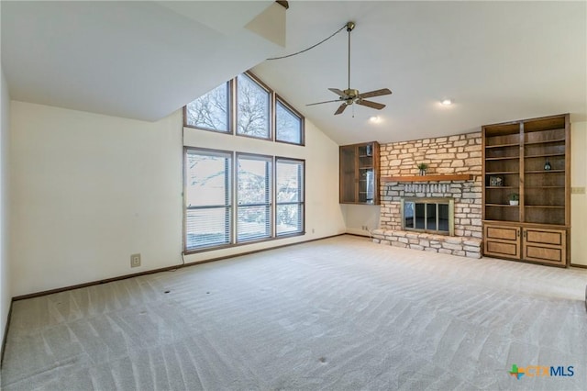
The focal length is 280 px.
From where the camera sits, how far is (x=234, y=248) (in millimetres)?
5504

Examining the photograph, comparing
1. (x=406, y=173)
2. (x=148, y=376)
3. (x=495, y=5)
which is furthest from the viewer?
(x=406, y=173)

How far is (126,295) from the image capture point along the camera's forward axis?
355 centimetres

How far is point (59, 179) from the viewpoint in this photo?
3.66 meters

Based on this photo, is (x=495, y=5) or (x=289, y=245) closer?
(x=495, y=5)

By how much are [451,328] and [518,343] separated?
516 mm

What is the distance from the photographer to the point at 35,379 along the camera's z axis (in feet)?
6.57

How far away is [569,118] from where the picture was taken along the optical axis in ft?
15.4

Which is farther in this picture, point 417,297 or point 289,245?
point 289,245

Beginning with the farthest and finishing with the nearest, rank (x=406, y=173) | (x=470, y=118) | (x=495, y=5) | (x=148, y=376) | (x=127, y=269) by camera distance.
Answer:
(x=406, y=173), (x=470, y=118), (x=127, y=269), (x=495, y=5), (x=148, y=376)

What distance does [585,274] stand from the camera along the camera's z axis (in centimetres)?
441

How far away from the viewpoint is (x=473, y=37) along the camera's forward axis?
3.56 meters

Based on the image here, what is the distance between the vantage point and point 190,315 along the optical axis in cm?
301

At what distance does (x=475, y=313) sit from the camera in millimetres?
3045

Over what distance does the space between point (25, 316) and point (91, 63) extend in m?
2.74

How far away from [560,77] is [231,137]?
5264 millimetres

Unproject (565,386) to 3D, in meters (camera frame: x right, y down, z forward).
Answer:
(1.89, 1.33, 1.93)

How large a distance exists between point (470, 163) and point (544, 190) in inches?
51.5

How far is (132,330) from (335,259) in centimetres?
357

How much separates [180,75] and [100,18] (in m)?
0.92

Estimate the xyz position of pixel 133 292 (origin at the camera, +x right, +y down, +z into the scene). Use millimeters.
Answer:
(-2105, 1273, 3646)

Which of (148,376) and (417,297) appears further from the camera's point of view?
(417,297)

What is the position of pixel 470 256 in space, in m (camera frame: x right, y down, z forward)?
(3.52, 1.22, 5.52)
